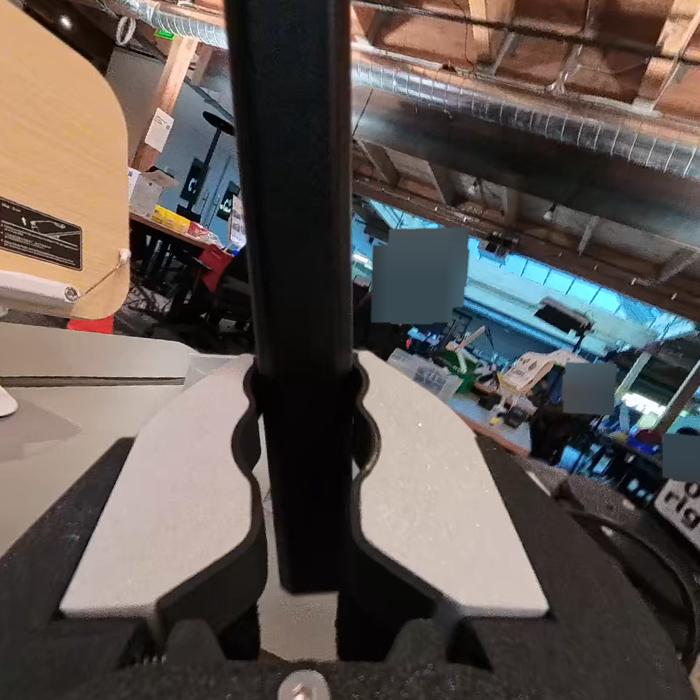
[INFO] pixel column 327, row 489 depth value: 11 centimeters
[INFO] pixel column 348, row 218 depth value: 10 centimeters
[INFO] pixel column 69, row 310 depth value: 36 centimeters
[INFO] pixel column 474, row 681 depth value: 5 centimeters
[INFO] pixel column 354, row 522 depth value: 7 centimeters
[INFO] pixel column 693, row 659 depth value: 16 centimeters
